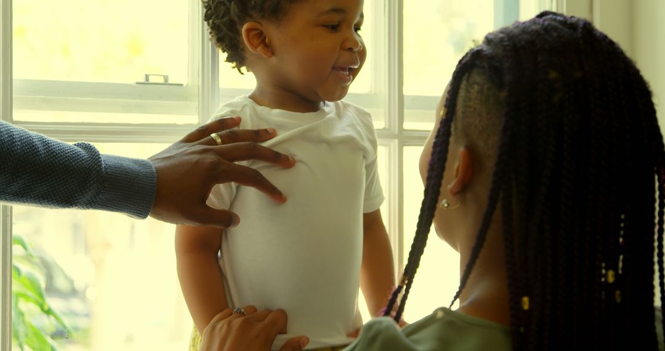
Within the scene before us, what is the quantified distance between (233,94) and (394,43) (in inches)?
14.6

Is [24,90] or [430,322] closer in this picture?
[430,322]

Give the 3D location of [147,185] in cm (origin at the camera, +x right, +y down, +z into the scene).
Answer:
(-27, 1, 97)

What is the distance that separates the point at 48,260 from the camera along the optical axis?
1264 mm

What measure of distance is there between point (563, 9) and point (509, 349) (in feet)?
3.64

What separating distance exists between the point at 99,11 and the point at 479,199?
869 millimetres

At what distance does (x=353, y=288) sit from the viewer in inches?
47.1

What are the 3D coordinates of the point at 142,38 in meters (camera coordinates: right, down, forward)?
(-0.38, -0.28, 1.32)

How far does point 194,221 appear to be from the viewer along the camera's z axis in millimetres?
988

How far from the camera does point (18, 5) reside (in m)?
1.23

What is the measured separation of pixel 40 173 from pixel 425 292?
97cm

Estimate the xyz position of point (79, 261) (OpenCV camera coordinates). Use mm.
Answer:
(-496, 168, 1290)

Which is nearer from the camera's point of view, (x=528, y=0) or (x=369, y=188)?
(x=369, y=188)

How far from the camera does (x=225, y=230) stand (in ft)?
3.83

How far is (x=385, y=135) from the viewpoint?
1.44 m

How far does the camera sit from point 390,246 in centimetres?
132

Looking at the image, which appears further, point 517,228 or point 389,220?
point 389,220

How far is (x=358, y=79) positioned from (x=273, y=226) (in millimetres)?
515

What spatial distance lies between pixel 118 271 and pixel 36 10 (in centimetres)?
53

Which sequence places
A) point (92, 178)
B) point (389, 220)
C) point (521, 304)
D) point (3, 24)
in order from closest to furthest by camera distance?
point (521, 304)
point (92, 178)
point (3, 24)
point (389, 220)

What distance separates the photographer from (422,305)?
5.24ft

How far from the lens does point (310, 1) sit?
113 centimetres

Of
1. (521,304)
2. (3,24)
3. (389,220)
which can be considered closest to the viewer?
(521,304)
